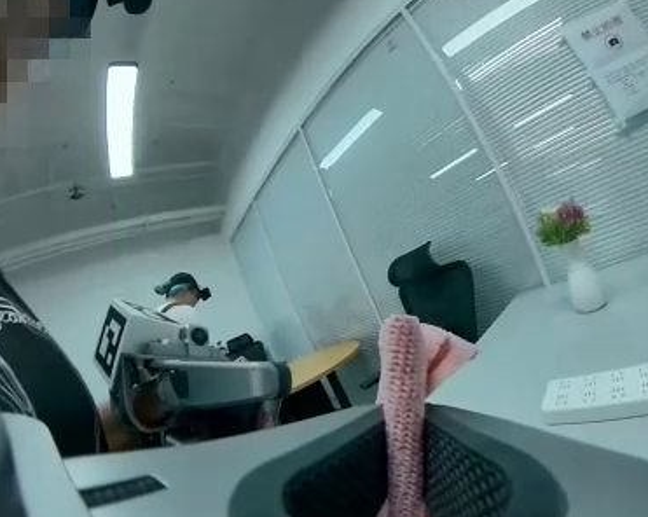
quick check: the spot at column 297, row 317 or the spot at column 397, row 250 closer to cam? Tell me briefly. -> It's the spot at column 397, row 250.
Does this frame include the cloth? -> yep
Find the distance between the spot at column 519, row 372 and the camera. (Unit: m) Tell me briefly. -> 0.4 m from the camera.
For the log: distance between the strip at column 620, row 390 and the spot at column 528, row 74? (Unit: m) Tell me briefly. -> About 1.3 m.
